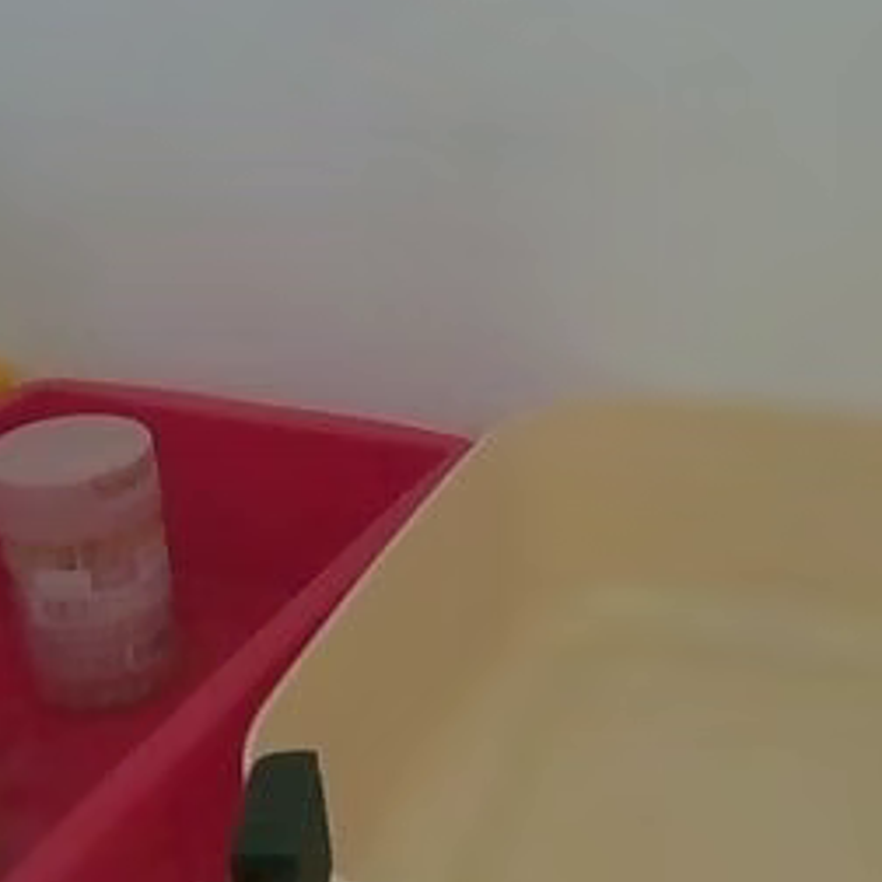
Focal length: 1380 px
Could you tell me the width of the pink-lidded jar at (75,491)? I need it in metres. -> 0.045
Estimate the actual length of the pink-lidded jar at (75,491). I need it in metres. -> 0.091
